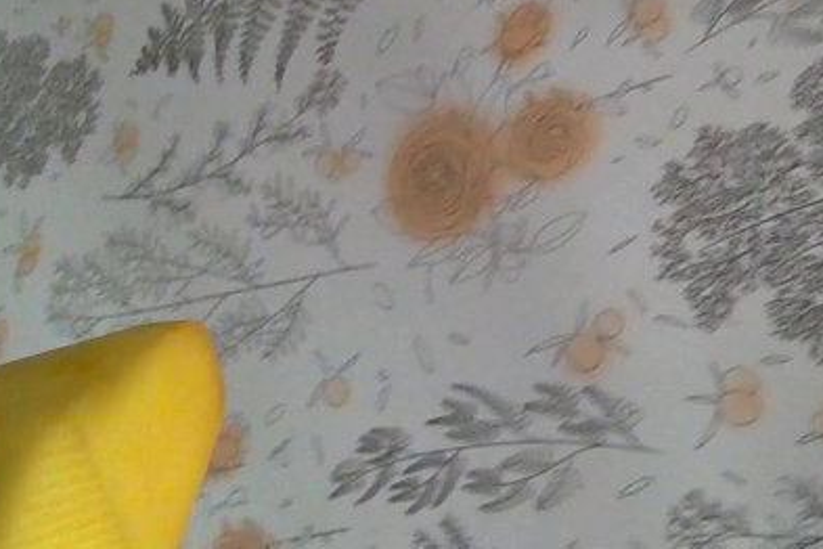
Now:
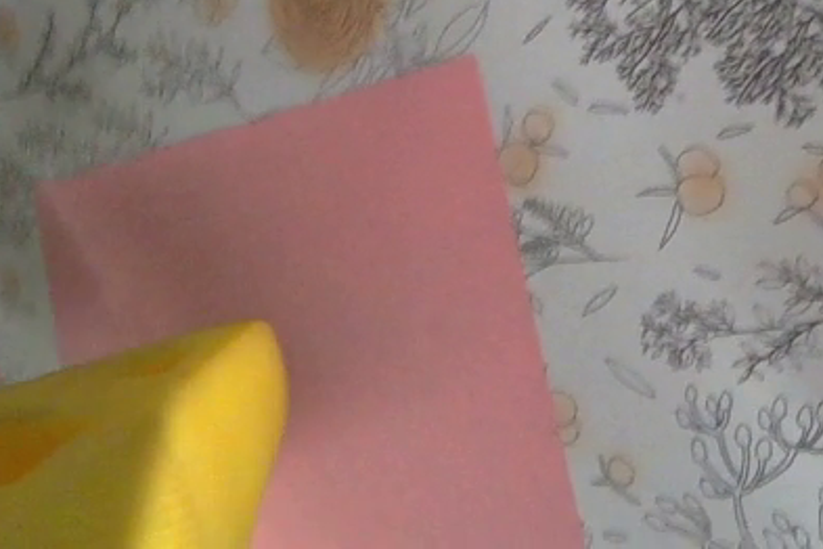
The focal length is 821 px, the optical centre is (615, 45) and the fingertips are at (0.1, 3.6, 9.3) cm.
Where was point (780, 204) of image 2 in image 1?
[804, 428]
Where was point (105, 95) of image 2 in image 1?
[209, 217]
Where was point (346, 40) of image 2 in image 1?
[452, 218]
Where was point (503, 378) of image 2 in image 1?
[533, 544]
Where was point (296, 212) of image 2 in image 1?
[368, 358]
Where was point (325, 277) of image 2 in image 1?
[382, 423]
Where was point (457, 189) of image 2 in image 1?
[526, 365]
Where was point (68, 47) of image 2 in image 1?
[184, 168]
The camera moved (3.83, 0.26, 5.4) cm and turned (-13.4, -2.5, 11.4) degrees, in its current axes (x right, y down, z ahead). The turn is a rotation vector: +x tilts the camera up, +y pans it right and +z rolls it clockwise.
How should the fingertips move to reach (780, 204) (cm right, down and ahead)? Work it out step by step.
Same point in image 1: (804, 428)
Lens distortion: small
Corrected for the turn = (804, 428) rotated by (13.4, 2.5, -11.4) degrees = (877, 174)
Parallax in x = 877 - 780 = 97 px
Pixels from centre = 877 - 615 = 262 px
Depth = (focal length * move right - pixels from centre * move ahead) / parallax = (821 * 3.83 - 262 * 5.4) / 97 = (3144.43 - 1414.8) / 97 = 1729.63 / 97 = 17.8 cm
Right of the camera = (x - centre x) * depth / focal length = (780 - 615) * 17.8 / 821 = 3.6 cm
Down from the camera = (y - centre y) * depth / focal length = (204 - 45) * 17.8 / 821 = 3.4 cm
From the fingertips = (right, down, depth) - fingertips = (3.6, 3.4, 17.8) - (0.1, 3.6, 9.3) = (3.5, -0.2, 8.5) cm
Would closing now pinch that exact spot? no
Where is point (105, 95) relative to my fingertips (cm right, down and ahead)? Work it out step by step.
Same point in image 1: (209, 217)
Lens distortion: small
Corrected for the turn = (209, 217) rotated by (13.4, 2.5, -11.4) degrees = (285, 91)
Parallax in x = 285 - 105 = 180 px
Pixels from centre = 285 - 615 = -330 px
Depth = (focal length * move right - pixels from centre * move ahead) / parallax = (821 * 3.83 - (-330) * 5.4) / 180 = (3144.43 - (-1782)) / 180 = 4926.43 / 180 = 27.4 cm
Right of the camera: about -17.3 cm
Down from the camera: about 1.7 cm
From the fingertips = (right, down, depth) - fingertips = (-17.3, 1.7, 27.4) - (0.1, 3.6, 9.3) = (-17.4, -1.9, 18.1) cm
Would closing now pinch that exact spot? no
